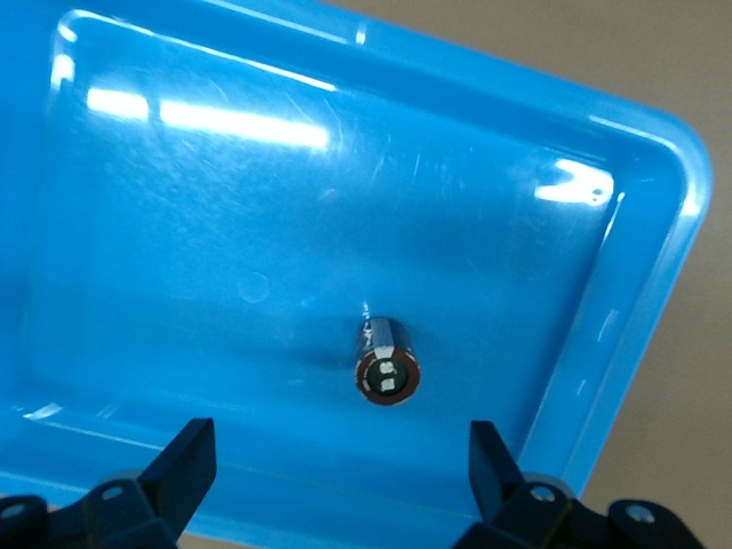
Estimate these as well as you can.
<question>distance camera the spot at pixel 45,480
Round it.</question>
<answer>About 22 cm.</answer>
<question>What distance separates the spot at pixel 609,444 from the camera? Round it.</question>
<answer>Around 26 cm.</answer>
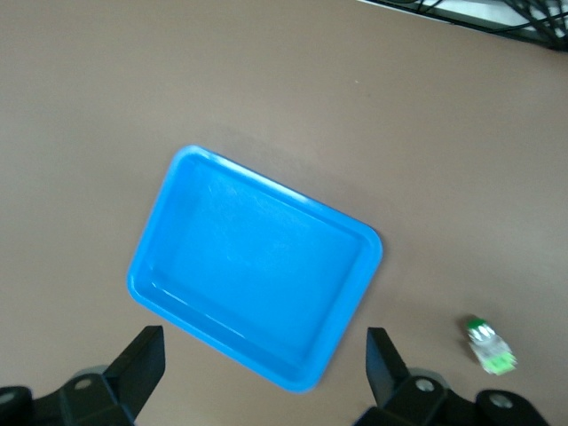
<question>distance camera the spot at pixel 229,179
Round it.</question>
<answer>About 52 cm.</answer>
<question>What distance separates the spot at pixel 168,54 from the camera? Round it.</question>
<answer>Around 54 cm.</answer>
